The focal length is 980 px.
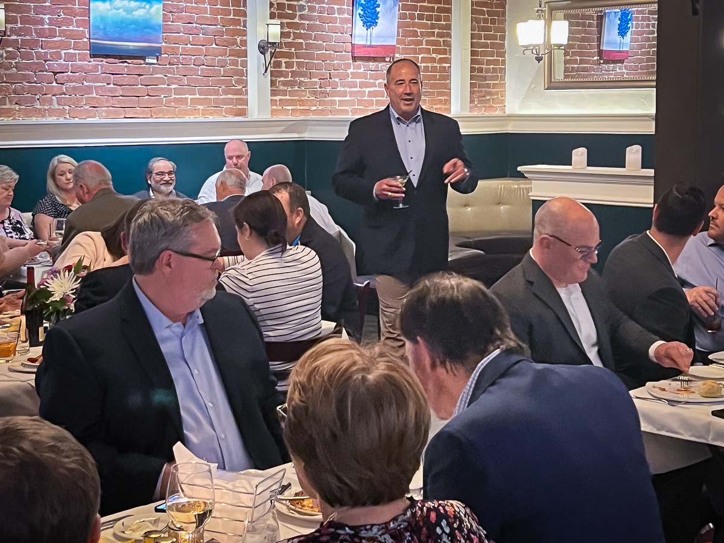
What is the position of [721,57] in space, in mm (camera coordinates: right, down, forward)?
(1867, -1109, 5062)

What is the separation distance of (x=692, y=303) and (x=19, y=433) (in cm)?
334

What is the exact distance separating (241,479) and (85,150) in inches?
228

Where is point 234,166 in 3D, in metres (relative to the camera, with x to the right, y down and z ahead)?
(-1.04, -0.86, 7.94)

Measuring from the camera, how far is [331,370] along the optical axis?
157 cm

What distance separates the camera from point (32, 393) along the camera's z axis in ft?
10.9

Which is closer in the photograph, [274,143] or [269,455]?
[269,455]

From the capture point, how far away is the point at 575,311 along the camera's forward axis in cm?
346

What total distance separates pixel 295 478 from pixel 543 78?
318 inches

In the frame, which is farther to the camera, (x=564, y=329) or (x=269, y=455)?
(x=564, y=329)

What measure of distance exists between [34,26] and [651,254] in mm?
5090

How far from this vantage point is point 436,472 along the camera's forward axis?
1777 mm

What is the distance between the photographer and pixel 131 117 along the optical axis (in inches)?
303

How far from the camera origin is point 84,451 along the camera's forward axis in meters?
1.38

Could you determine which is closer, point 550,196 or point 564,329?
point 564,329

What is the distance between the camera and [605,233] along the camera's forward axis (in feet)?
20.4

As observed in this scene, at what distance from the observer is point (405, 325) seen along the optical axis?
214 cm

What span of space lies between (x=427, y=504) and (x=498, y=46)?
9014mm

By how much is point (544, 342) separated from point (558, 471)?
1480 mm

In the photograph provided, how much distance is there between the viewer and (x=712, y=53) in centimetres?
504

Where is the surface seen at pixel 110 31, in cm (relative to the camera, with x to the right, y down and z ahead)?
(-193, -184, 749)

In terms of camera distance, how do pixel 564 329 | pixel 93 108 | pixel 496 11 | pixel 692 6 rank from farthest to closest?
pixel 496 11, pixel 93 108, pixel 692 6, pixel 564 329

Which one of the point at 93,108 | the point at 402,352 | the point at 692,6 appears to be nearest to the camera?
the point at 402,352
